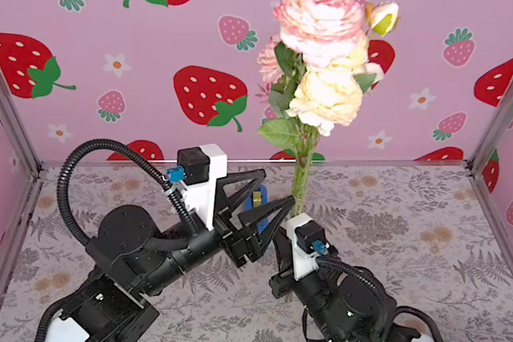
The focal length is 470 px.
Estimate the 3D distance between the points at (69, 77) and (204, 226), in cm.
71.0
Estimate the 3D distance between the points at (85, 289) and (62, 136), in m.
0.785
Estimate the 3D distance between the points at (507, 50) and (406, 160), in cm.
35.5
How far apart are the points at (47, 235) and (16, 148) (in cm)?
26.3
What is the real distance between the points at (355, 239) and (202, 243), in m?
0.636
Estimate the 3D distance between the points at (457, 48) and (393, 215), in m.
0.397
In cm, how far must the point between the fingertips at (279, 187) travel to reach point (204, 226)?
10.9
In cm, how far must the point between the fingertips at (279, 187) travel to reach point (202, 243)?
12.0
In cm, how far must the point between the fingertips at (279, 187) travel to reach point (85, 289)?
25.7
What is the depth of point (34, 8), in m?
0.942
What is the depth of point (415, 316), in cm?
62.7
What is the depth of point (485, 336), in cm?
93.2
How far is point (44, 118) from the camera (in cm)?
114.3
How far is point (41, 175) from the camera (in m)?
1.229
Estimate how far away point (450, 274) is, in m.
1.021
